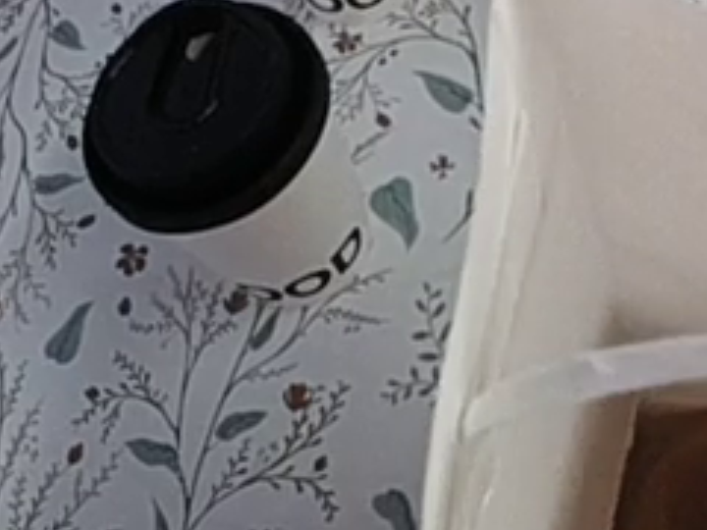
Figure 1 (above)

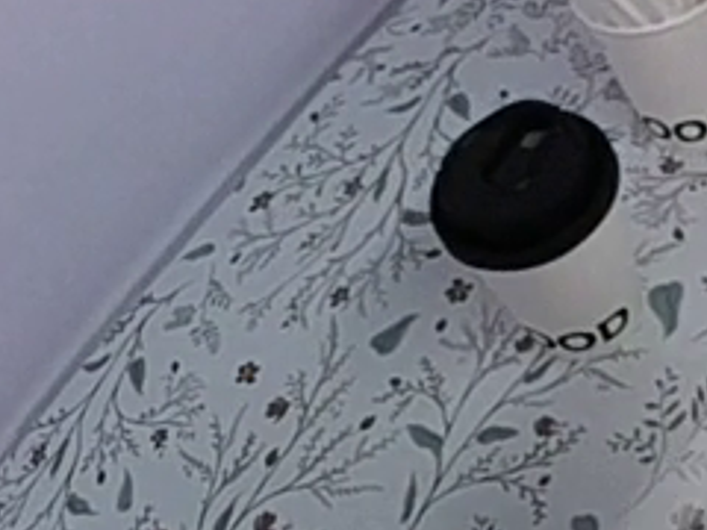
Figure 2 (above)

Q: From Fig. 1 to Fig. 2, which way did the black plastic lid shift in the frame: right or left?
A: Right.
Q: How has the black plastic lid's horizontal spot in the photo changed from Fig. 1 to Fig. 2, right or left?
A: Right.
